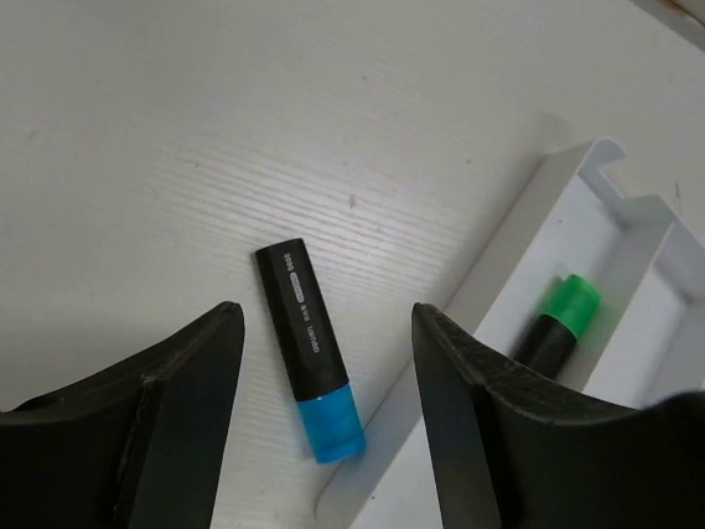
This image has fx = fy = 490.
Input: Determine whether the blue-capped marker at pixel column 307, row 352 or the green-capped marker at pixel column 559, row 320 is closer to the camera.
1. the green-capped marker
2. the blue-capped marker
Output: 2
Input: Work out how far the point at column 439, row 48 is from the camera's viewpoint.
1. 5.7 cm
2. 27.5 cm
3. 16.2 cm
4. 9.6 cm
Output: 2
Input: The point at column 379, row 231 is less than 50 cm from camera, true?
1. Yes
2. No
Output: 1
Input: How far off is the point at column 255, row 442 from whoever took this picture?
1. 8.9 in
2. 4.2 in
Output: 1
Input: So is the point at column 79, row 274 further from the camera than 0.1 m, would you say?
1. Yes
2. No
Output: 1
